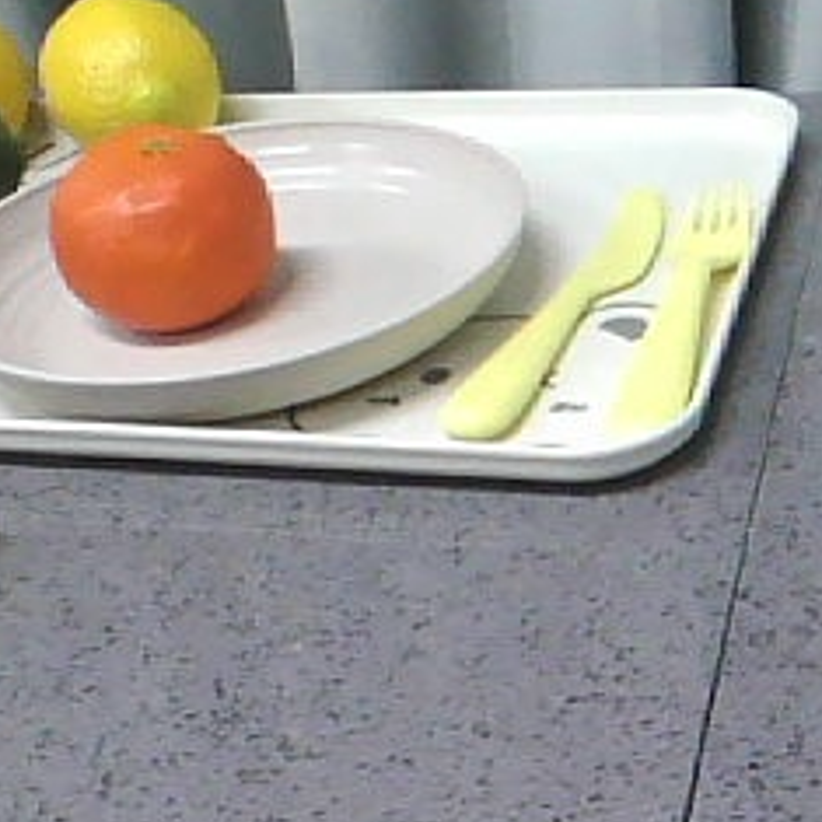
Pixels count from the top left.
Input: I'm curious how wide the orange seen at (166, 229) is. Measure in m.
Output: 0.070 meters
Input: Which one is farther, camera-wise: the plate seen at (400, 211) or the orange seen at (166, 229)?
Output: the plate
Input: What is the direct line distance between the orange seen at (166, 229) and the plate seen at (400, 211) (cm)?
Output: 11.2 centimeters
